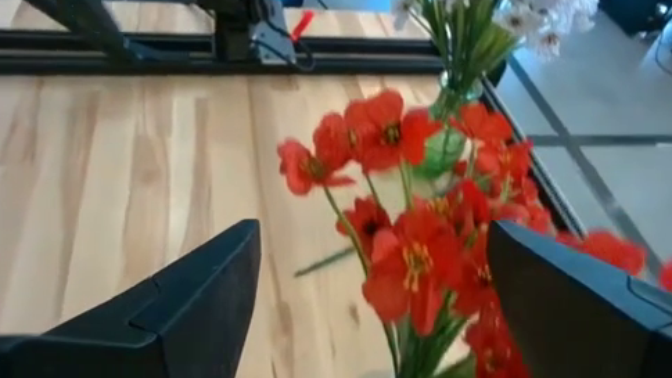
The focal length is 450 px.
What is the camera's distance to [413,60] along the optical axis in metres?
0.716

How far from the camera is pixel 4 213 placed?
44.8 centimetres

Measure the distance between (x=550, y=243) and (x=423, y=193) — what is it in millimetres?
465

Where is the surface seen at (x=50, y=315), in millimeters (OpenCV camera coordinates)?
(-247, 109, 396)

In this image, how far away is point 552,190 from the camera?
0.572 meters

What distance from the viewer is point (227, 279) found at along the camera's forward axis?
0.265 ft

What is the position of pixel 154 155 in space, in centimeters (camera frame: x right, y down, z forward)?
(-21.1, -3.9, 52.5)

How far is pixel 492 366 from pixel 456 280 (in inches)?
1.30

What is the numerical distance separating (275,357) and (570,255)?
0.361m

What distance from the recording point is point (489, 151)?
23.2 centimetres

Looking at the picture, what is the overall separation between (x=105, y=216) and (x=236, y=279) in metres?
0.436

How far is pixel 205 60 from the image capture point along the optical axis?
0.622m

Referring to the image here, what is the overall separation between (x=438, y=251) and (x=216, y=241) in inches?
4.43

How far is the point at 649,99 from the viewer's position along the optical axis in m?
2.420

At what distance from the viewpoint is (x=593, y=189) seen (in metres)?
1.885

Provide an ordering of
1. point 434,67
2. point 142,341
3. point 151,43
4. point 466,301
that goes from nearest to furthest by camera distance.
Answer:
point 142,341 → point 466,301 → point 151,43 → point 434,67

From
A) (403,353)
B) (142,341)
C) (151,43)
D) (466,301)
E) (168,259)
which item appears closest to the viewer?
(142,341)

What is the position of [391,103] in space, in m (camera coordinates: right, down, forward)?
(0.021, -0.033, 0.170)

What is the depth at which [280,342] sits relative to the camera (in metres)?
0.414

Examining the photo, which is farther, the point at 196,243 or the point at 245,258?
the point at 196,243

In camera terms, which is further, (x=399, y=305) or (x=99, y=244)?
(x=99, y=244)

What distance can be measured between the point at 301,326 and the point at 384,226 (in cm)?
26.1

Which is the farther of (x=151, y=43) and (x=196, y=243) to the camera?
(x=151, y=43)
